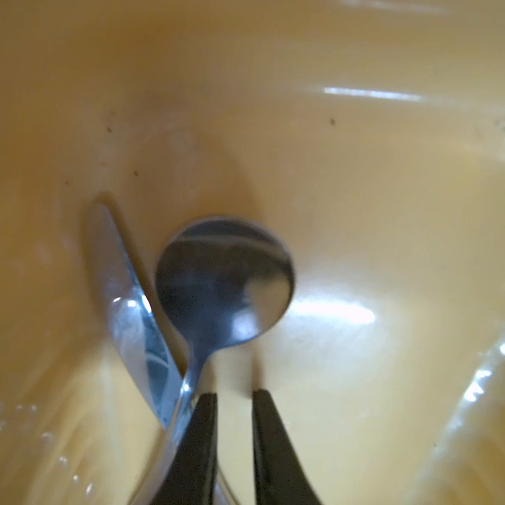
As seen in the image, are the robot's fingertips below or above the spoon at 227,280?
Below.

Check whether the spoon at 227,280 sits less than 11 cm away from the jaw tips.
Yes.

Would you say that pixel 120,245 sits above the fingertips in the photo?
Yes.

